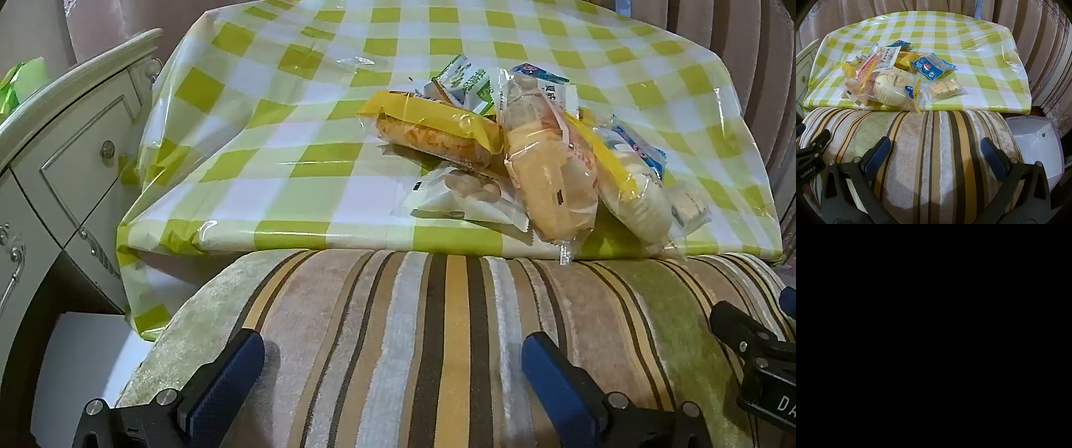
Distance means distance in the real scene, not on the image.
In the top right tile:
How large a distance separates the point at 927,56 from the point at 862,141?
225 mm

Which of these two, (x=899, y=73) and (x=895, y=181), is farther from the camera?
(x=899, y=73)

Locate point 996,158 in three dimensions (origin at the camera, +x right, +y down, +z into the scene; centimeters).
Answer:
(5.0, 4.1, 6.9)

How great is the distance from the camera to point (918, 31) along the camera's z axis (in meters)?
0.404

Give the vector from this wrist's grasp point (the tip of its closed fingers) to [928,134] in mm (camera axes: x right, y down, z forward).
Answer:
(-9, -6, -8)

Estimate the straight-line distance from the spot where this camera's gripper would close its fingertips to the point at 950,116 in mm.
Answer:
41

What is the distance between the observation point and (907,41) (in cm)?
37.3

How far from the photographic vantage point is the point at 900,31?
1.315 ft

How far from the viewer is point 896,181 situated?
0.253 ft

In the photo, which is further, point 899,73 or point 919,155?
point 899,73

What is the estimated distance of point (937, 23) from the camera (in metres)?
0.424

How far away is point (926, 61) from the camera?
0.221 m

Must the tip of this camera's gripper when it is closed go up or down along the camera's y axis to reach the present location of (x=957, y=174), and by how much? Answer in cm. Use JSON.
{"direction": "down", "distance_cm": 2.7}

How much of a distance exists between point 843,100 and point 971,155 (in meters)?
0.264

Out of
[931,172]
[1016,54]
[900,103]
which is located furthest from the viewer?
[1016,54]

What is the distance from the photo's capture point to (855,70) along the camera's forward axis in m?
0.173

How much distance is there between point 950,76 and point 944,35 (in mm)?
308

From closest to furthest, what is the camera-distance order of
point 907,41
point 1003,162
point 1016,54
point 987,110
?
1. point 1003,162
2. point 987,110
3. point 1016,54
4. point 907,41

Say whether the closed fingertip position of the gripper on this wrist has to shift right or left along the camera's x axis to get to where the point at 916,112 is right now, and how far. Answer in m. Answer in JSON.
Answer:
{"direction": "left", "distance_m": 0.030}

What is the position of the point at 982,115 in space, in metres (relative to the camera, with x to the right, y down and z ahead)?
(0.076, 0.011, 0.160)

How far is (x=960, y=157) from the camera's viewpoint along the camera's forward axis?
99 mm

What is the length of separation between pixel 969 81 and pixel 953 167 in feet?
0.628

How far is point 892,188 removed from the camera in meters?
0.071

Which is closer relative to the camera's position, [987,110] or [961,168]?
[961,168]

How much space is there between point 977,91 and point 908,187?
0.208 meters

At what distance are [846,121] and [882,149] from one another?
0.350 ft

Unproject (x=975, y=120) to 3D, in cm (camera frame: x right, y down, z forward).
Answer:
(5.7, 1.8, 14.4)
